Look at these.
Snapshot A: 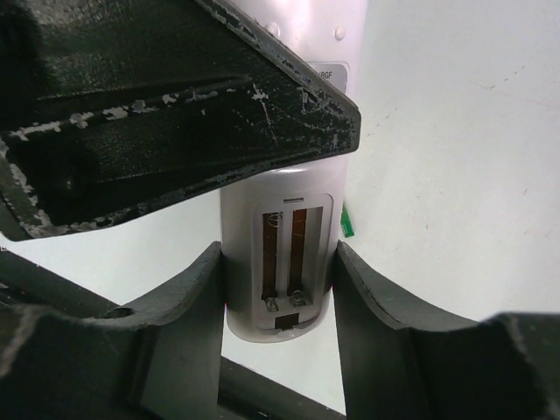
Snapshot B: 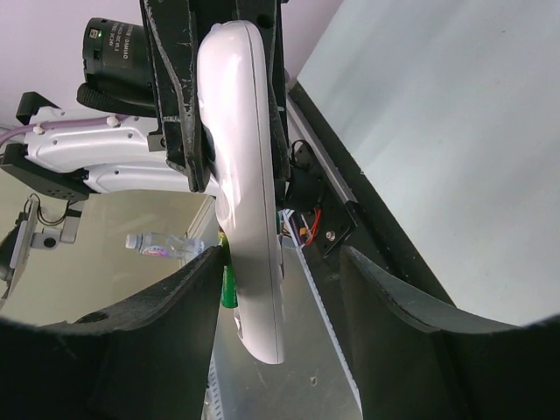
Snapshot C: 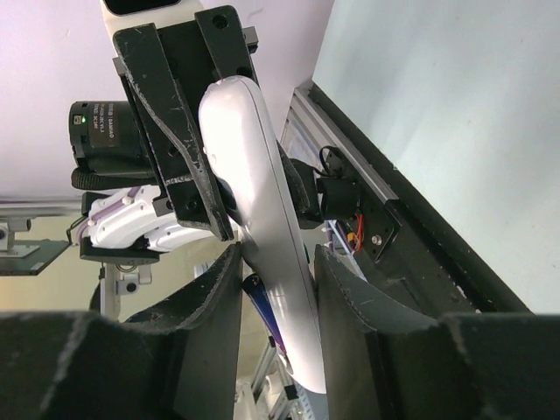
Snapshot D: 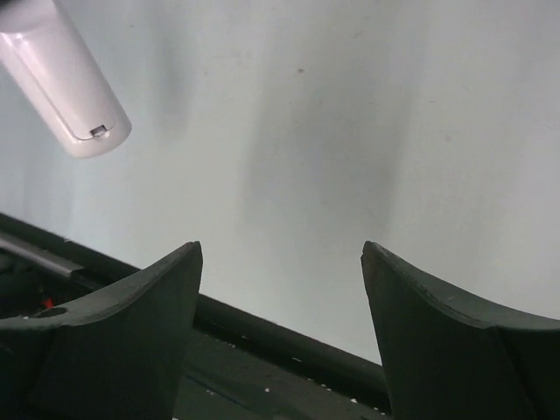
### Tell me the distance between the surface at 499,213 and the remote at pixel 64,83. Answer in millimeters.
317

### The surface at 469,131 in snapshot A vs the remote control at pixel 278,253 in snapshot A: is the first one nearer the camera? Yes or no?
No.

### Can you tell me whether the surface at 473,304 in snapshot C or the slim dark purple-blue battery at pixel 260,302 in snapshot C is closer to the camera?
slim dark purple-blue battery at pixel 260,302 in snapshot C

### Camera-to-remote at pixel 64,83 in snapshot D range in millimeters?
198

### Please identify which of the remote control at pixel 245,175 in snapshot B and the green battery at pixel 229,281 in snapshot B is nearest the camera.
remote control

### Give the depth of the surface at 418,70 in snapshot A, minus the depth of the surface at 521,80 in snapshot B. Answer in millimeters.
78

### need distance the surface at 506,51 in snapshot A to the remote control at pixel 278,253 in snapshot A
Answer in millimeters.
439

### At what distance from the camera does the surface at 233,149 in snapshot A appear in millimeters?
87

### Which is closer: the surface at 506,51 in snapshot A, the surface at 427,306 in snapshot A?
surface at 427,306 in snapshot A

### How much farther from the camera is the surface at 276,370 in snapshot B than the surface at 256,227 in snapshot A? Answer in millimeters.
428

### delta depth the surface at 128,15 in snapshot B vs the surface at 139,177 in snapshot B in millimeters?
150

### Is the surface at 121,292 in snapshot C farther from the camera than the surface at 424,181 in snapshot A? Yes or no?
Yes.

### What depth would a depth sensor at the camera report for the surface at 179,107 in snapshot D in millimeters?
371

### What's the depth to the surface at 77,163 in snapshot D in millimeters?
434

